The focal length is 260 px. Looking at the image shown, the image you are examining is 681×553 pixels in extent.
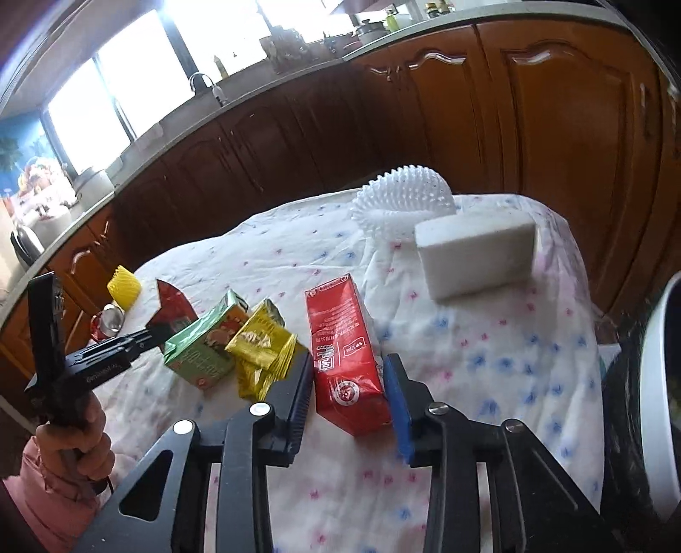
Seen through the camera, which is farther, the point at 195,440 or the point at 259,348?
the point at 259,348

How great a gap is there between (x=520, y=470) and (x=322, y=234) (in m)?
0.273

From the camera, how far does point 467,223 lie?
0.143 meters

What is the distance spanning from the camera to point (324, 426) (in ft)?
0.471

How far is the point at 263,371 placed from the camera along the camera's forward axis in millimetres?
141

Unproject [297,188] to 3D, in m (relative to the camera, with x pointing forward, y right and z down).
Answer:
(1.318, -0.261, -0.557)

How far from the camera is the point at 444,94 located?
1.981ft

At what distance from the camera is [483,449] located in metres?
0.062

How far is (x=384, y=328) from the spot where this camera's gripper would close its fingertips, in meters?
0.056

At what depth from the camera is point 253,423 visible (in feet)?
0.225

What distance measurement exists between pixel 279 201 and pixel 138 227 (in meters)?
0.840

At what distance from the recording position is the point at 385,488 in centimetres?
10.6

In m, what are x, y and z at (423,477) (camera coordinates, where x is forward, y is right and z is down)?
(0.104, 0.039, 0.094)

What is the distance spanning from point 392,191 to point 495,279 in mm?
102

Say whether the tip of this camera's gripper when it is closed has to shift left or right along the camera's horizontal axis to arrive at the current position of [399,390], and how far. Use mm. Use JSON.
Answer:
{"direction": "right", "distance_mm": 18}

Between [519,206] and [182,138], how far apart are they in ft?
4.524

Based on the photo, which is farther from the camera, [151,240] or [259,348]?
[151,240]

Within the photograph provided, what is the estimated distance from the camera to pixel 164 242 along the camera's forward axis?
1.199m

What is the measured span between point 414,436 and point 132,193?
5.152 feet

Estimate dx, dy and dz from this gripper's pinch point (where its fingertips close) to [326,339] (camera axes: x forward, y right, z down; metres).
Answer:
(0.000, -0.011, -0.013)

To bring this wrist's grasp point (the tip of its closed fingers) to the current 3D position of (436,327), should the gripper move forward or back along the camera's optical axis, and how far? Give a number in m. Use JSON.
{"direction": "forward", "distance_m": 0.033}

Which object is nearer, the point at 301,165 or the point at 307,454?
the point at 307,454

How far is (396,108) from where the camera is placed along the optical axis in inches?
34.81

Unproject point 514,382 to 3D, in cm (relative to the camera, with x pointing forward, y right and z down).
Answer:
(11.7, 9.3, 5.0)

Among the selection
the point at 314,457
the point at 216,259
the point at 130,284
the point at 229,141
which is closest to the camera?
the point at 314,457

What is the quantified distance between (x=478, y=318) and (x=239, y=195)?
135.8 cm

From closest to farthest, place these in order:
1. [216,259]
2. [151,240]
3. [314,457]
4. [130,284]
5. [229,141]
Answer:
[314,457], [216,259], [130,284], [229,141], [151,240]
